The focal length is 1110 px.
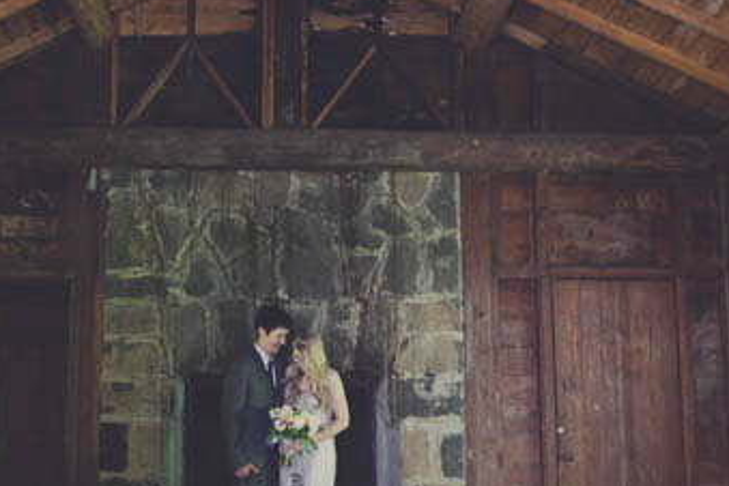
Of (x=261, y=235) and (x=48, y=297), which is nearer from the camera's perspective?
(x=261, y=235)

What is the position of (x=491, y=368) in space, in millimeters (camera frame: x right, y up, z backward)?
(946, -943, -8349)

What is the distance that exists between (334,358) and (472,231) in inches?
57.6

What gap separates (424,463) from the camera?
7899 millimetres

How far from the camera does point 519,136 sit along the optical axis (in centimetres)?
853

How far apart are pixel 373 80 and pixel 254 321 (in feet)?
6.98

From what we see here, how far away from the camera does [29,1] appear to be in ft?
25.3

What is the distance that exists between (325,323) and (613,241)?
2329mm

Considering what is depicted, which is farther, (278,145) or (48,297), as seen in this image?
(48,297)

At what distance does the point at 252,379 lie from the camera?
295 inches

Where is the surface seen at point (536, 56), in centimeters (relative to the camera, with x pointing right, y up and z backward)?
(134, 146, -885)

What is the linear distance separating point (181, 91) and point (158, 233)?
117cm

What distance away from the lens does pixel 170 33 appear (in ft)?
28.3

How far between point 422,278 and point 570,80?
6.65 feet

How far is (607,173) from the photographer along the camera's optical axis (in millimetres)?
8709

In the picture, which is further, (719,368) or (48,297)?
(48,297)

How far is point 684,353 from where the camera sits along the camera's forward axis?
8516mm

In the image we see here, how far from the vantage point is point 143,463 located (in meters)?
7.79

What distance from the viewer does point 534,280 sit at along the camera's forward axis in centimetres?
853

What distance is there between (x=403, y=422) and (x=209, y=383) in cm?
148

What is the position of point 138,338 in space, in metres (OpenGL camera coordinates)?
(-1.65, -0.70, -7.99)
